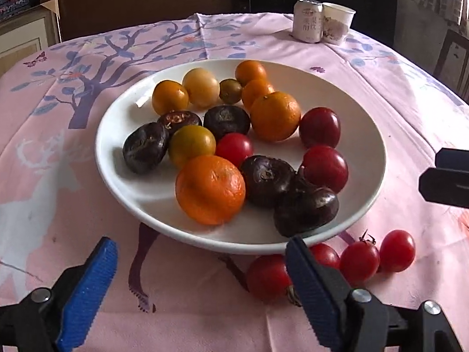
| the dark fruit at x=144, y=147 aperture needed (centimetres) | 4.2 |
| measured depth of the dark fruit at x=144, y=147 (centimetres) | 20.0 |
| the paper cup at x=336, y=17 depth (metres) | 0.436 |
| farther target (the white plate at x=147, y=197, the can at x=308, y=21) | can |
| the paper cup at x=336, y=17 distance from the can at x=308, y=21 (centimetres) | 6.7 |
